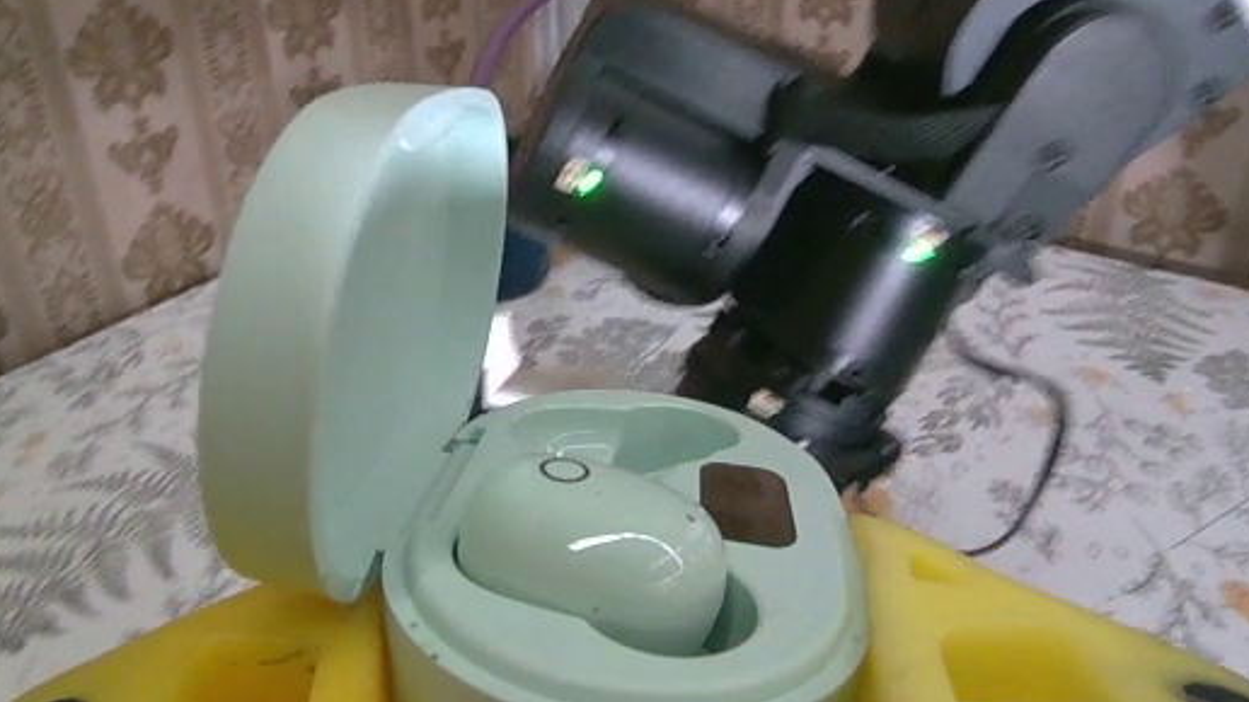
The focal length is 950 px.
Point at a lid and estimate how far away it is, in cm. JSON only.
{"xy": [366, 250], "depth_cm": 6.5}
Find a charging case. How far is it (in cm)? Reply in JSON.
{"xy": [344, 458], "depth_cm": 6.8}
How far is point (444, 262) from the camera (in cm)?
9.8
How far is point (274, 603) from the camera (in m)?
0.073
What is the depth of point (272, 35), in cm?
66.3
